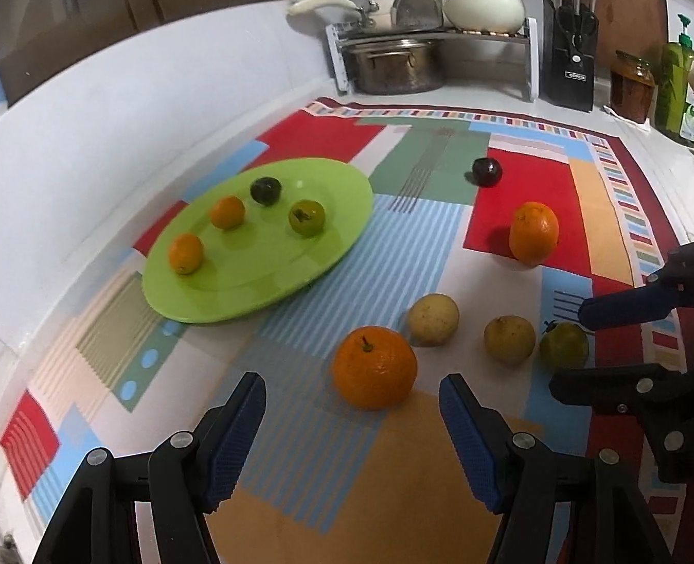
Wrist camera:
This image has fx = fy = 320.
With the surface at (313, 462) set to zero depth, the surface at (129, 221) sits at 0.158 m.
Of the surface at (328, 281) and the surface at (236, 438), nearest the camera position is the surface at (236, 438).
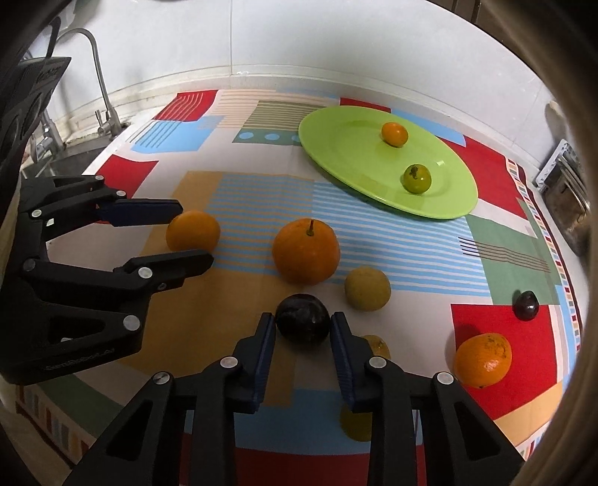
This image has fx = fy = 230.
Of the surface at (205, 97) and the surface at (369, 338), nearest the camera position is the surface at (369, 338).
